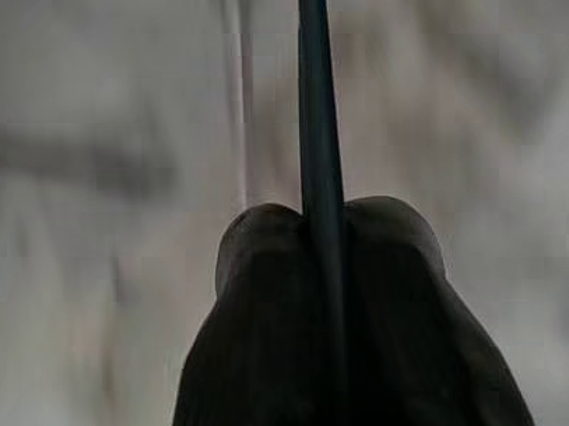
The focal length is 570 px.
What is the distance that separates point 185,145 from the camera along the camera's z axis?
2.577 ft

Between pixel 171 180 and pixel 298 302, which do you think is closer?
pixel 298 302

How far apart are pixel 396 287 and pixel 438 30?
0.768m

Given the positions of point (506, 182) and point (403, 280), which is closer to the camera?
point (403, 280)

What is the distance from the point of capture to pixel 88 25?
84.9 cm

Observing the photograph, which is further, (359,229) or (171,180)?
(171,180)

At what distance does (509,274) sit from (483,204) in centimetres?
8.7

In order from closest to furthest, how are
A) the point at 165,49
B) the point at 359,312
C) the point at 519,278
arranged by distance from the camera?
the point at 359,312
the point at 519,278
the point at 165,49

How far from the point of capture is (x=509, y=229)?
2.200 feet

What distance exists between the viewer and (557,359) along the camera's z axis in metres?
0.630

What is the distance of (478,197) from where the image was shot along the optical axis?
68.8 centimetres

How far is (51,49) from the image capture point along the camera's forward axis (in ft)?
2.807

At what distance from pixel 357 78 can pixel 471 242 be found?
0.857ft

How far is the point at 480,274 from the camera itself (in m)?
0.663

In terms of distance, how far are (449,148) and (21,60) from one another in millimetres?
650

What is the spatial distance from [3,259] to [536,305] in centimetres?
71.2

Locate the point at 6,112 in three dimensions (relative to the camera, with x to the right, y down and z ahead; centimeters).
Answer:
(-42.2, -15.3, 85.3)

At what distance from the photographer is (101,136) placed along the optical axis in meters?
0.815

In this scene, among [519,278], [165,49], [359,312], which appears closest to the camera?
[359,312]

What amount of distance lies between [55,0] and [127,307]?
1.623ft

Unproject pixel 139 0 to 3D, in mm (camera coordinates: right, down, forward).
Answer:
(-218, -319, 838)

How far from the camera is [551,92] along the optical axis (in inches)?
28.80

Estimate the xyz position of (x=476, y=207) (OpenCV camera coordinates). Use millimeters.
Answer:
(231, -7, 684)
